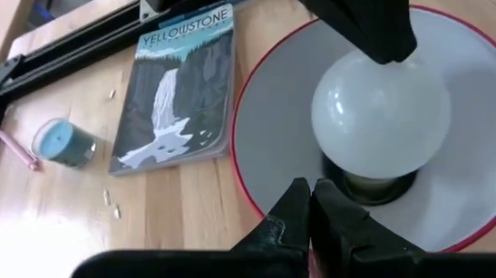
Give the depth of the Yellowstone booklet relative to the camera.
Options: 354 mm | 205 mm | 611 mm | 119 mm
354 mm
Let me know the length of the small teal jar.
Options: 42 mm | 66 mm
66 mm
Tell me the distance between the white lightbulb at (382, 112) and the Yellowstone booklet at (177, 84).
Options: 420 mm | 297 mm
297 mm
